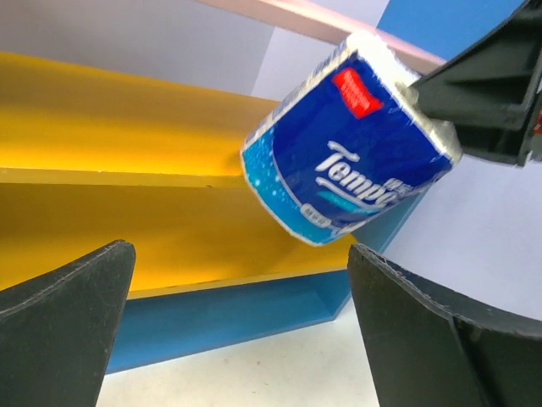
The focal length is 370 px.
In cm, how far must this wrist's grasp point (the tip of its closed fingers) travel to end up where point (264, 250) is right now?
31.4

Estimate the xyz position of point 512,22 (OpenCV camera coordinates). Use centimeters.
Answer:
(14.1, -10.5, 22.1)

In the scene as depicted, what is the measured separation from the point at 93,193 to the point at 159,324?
18.7 centimetres

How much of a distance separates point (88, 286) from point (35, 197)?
13.46 inches

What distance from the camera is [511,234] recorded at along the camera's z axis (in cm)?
61.7

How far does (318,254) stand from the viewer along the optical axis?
0.50 m

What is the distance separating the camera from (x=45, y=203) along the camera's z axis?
38.1cm

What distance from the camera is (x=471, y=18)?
42.3 centimetres

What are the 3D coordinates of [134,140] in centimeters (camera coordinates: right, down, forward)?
(-11.2, -5.2, 29.5)

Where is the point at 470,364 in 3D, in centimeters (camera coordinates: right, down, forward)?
(3.6, 2.9, 6.7)

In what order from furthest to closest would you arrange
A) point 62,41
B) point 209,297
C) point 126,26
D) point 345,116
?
point 209,297
point 126,26
point 62,41
point 345,116

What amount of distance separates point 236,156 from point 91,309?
0.24m

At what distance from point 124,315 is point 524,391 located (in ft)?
1.57

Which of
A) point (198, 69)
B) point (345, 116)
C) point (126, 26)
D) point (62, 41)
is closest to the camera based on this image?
point (345, 116)

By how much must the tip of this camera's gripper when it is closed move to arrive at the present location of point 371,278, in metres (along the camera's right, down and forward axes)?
(0.046, 0.006, -0.027)

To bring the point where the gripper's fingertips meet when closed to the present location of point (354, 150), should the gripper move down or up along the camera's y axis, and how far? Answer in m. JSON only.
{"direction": "up", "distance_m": 0.050}

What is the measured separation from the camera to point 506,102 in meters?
0.22

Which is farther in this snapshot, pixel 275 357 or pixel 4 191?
pixel 275 357

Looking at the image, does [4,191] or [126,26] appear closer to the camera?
[4,191]

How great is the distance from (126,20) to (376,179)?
1.374 feet

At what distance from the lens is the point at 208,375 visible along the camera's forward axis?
0.45m

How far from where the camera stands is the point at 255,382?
46.8cm

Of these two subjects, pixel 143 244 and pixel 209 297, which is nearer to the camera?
pixel 143 244

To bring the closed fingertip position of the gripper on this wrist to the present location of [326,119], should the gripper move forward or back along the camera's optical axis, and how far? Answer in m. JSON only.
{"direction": "forward", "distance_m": 0.070}

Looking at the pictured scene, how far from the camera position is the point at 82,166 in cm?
24.3

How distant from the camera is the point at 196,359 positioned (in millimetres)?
462

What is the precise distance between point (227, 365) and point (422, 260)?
43.2 centimetres
